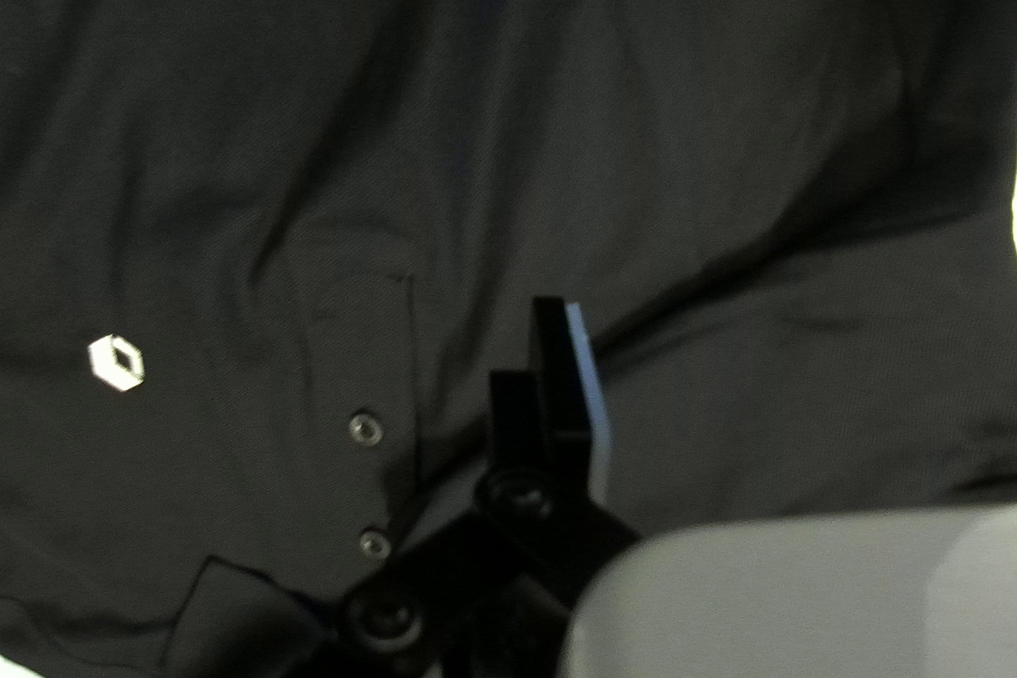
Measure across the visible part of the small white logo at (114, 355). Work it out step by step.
Actual span ~ 2.1 cm
Endpoints: (109, 334), (123, 391)
Apparent span = sqrt((123 - 109)**2 + (391 - 334)**2) = 59 px
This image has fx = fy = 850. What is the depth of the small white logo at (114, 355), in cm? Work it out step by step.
Distance from the camera = focal length * actual span / apparent span = 850 * 2.1 / 59 = 30.3 cm
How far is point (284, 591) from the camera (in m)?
0.33
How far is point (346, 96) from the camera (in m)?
0.23
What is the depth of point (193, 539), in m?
0.33
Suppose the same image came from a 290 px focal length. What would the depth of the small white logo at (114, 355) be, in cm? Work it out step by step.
Distance from the camera = focal length * actual span / apparent span = 290 * 2.1 / 59 = 10.3 cm
